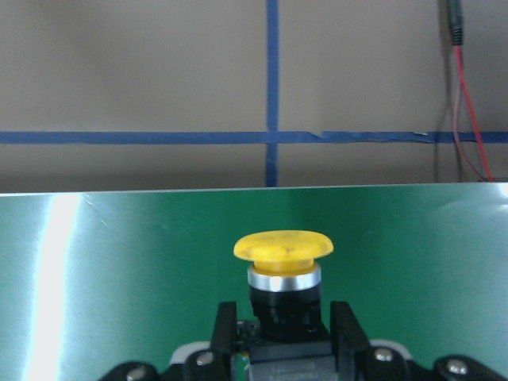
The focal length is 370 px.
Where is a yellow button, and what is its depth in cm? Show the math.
Location: (279, 253)
Edges: (234, 253), (329, 253)
Size in the image = 329 - 234 = 95 px
Physical size: about 4.1 cm
Distance = focal length * physical size / size in the image = 370 * 4.1 / 95 = 16.0 cm
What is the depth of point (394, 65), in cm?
32.0
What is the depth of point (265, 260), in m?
0.15
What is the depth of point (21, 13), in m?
0.30
